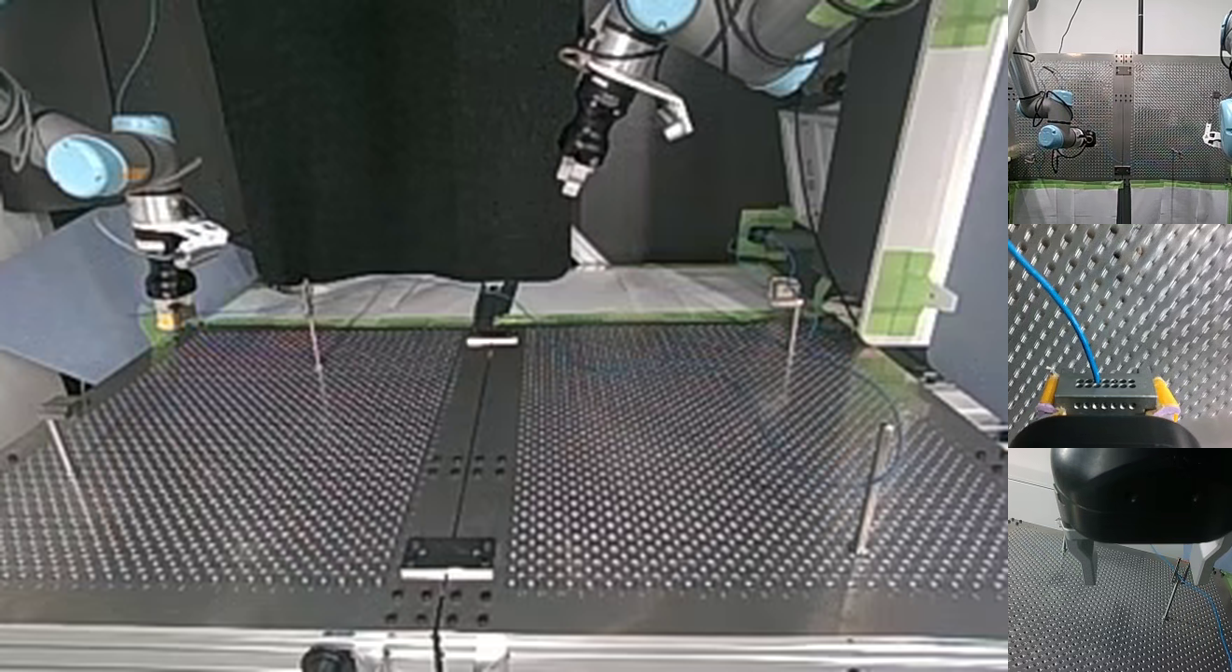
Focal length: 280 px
(1) Quick one: depth of the point at (x=1056, y=360)?
Solution: Close to 28.9 cm.
(2) The point at (x=1128, y=384) to the connector at (x=1104, y=387), how far?
Solution: Somewhere around 1.0 cm.
(3) distance camera the point at (x=1041, y=352)
Solution: The camera is 28.4 cm from the point at (x=1041, y=352).
(4) What is the distance between the point at (x=1170, y=269) and the point at (x=1183, y=384), measured point to point?
Solution: My estimate is 12.7 cm.
(5) Range to the connector at (x=1104, y=387)?
Solution: Maybe 11.8 cm.
(6) how far between the point at (x=1056, y=360) and the point at (x=1041, y=352)
Solution: It's about 1.7 cm.
